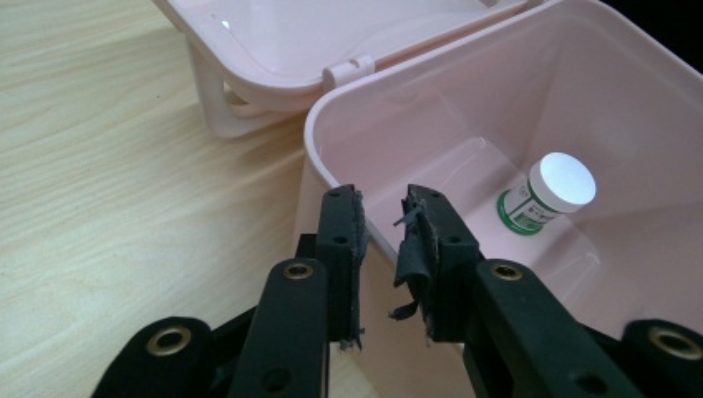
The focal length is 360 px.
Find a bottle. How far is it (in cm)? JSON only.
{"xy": [554, 191], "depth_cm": 22.7}
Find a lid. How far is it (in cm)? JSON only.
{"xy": [274, 40], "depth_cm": 18.8}
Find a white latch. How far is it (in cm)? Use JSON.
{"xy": [357, 68], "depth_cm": 13.4}
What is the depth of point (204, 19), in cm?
14.9
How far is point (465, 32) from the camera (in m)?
0.188
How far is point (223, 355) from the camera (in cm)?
6.5
